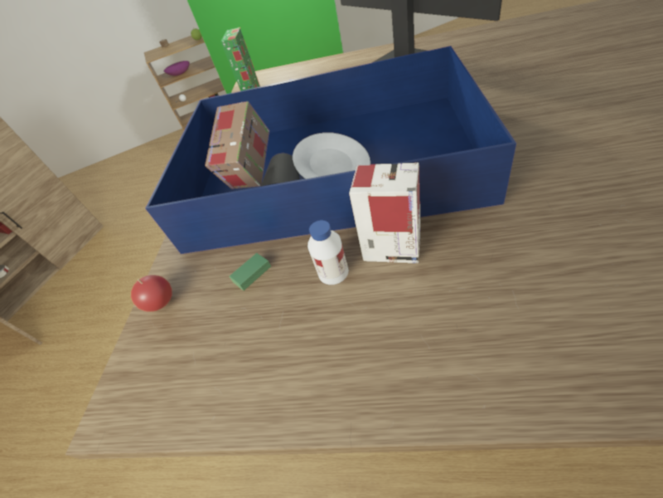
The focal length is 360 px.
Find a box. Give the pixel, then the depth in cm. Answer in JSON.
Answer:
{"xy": [238, 146], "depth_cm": 61.8}

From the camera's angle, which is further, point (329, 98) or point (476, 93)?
point (329, 98)

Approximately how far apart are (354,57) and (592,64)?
658 mm

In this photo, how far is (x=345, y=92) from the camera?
86.2 cm

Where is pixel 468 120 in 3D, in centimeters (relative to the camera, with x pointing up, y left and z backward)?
(26.2, -28.0, -72.8)

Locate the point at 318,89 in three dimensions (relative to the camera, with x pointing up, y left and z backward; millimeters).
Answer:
(382, 31, -855)

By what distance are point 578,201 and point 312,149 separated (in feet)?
1.611

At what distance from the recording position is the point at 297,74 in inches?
45.94

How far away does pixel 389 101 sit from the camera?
2.887ft

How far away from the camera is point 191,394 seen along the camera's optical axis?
0.494m

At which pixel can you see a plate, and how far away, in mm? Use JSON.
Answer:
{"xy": [328, 155], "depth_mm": 749}

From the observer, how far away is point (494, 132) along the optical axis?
59.4 cm

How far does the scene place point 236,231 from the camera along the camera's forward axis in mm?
648

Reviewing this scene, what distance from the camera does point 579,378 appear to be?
410 millimetres

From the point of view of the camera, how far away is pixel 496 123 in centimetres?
58.1

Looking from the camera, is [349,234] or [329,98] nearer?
[349,234]

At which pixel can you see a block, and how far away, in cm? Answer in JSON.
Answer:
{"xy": [249, 271], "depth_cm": 60.0}

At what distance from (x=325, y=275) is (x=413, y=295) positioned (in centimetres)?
13.8

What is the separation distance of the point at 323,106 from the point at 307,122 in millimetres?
59

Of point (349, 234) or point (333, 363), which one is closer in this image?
point (333, 363)
